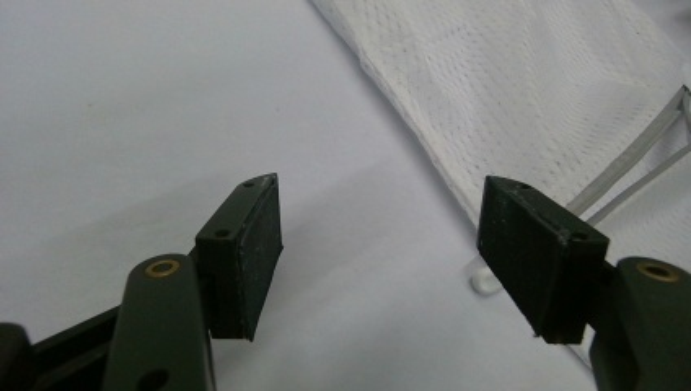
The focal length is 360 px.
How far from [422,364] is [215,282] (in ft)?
0.317

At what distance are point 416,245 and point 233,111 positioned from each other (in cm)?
10.0

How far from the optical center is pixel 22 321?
108mm

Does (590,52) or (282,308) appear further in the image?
(590,52)

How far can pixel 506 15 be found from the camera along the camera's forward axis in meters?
0.247

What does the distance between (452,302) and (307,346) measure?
0.208ft

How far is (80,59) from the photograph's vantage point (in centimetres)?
14.8

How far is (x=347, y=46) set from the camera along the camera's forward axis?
192 millimetres

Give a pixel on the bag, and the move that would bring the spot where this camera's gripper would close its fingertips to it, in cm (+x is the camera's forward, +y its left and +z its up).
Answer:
(540, 90), offset (11.3, -11.5, 6.9)

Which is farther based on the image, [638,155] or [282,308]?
[638,155]

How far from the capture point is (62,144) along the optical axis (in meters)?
0.133

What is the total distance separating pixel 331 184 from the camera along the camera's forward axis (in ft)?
0.509

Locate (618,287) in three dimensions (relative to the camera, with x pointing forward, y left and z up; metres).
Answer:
(0.066, -0.051, -0.017)

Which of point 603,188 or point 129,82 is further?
point 603,188

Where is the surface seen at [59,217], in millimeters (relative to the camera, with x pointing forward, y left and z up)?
(123, 100, -8)

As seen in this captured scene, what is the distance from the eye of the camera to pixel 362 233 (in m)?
0.150

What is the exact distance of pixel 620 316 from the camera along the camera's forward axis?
63mm

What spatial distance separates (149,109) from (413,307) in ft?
0.447
